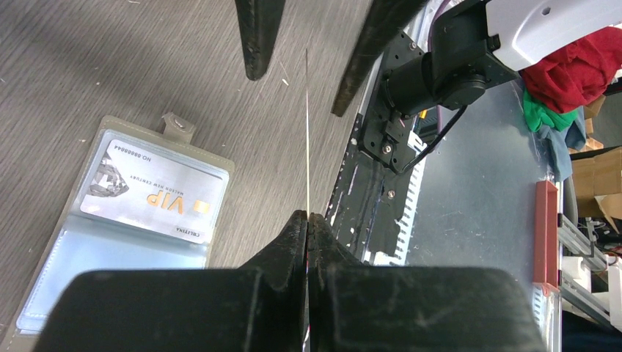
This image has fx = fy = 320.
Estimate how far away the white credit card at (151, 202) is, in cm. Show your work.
Actual size: about 5.4 cm
Opposite edges: (143, 228), (166, 158)
Size in the image = sqrt((166 - 143)^2 + (228 - 158)^2) = 74 px
Depth = focal length * actual size / size in the image = 320 * 5.4 / 74 = 23.4 cm
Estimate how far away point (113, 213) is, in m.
0.216
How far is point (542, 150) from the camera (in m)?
0.673
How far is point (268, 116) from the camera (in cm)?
31.0
